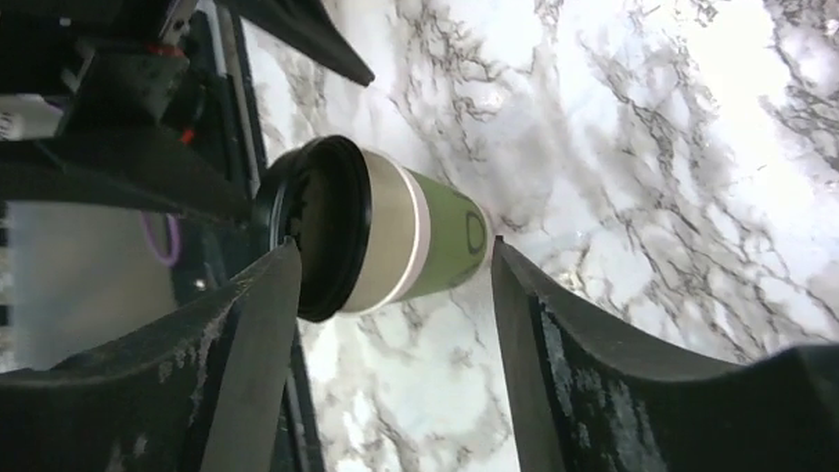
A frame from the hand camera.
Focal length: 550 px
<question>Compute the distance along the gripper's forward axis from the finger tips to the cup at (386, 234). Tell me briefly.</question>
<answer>Roughly 2.6 inches.</answer>
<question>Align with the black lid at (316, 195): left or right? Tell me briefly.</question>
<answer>From what I can see, left.</answer>
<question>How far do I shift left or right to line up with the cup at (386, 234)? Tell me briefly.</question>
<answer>For the cup at (386, 234): 0.3 inches left.</answer>
